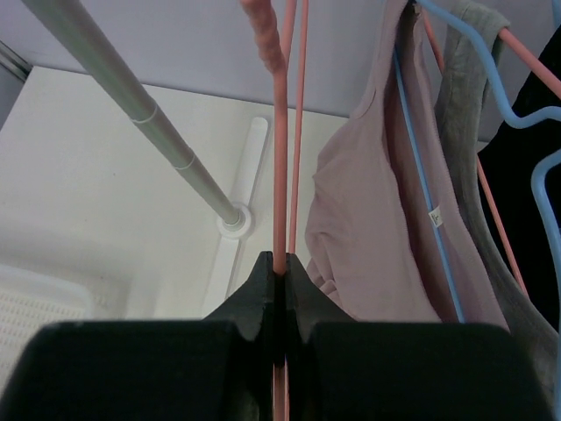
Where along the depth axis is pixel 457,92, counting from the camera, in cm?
21.9 centimeters.
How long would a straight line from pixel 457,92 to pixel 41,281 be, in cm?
52.1 centimeters.
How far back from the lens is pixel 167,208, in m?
0.577 meters.
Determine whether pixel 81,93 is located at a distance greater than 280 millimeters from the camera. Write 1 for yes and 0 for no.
1
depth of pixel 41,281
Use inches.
17.8 inches.
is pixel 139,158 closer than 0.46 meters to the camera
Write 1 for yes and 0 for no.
0
